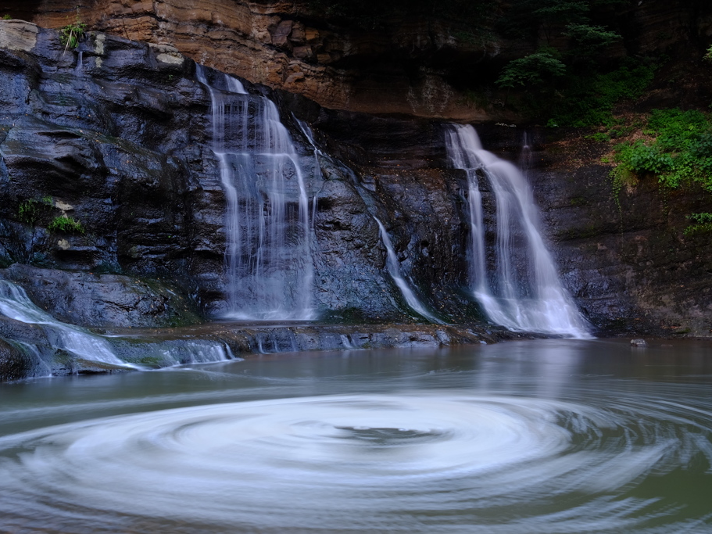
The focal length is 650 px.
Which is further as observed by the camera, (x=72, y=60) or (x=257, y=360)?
(x=72, y=60)

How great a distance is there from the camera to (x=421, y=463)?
2835 mm

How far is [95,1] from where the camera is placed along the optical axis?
55.9 ft

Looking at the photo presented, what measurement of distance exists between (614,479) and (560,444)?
2.16 ft

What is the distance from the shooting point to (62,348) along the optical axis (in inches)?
271

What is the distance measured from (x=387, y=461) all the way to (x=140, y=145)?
36.4 feet

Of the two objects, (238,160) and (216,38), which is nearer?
(238,160)

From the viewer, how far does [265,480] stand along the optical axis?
2.59m

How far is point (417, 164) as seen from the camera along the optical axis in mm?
16911

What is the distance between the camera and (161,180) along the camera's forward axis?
11888mm

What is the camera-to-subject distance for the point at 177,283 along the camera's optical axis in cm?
1174

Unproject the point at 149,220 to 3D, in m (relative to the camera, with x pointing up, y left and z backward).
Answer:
(0.83, 3.70, -11.84)

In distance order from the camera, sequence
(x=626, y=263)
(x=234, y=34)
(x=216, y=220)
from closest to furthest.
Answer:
(x=216, y=220)
(x=626, y=263)
(x=234, y=34)

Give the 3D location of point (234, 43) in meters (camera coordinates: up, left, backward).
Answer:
(6.03, 3.26, -17.72)

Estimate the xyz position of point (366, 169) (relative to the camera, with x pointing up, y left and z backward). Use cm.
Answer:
(234, -24, -1565)

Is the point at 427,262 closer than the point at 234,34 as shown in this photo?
Yes

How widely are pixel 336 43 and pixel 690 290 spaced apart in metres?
11.5

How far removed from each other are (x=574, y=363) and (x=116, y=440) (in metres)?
5.86

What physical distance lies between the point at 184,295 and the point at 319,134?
612 centimetres

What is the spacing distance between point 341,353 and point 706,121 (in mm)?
13139

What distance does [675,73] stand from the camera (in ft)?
63.1

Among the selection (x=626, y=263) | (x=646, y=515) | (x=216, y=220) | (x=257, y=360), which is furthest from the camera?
(x=626, y=263)

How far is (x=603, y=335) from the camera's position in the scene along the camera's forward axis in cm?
1368
